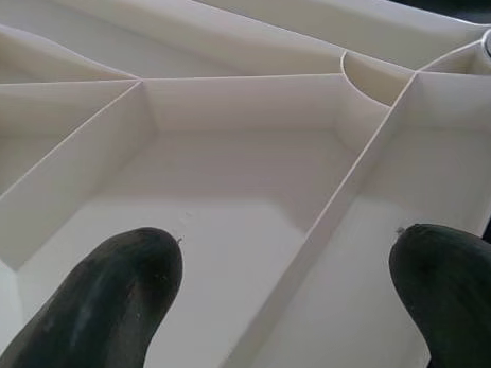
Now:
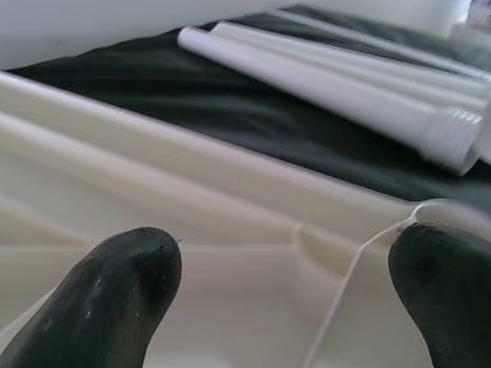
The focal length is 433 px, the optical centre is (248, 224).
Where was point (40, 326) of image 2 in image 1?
on the gripper
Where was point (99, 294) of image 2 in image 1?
on the gripper
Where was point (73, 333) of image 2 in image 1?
on the gripper
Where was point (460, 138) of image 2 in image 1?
out of view
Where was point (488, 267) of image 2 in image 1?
on the gripper
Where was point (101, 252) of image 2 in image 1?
on the gripper
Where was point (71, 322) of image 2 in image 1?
on the gripper
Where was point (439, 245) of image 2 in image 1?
on the gripper
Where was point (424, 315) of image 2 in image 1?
on the gripper
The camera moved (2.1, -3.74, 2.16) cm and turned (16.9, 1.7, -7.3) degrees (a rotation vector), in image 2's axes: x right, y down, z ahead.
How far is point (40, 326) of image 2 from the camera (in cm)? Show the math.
In image 1: it moves with the camera, so can't triangulate
Depth ~ 6.1 cm
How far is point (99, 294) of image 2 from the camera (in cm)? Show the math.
In image 1: it moves with the camera, so can't triangulate
Depth ~ 6.7 cm
